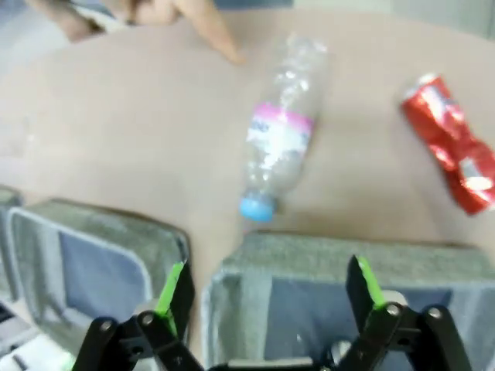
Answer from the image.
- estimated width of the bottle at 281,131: 5 cm.
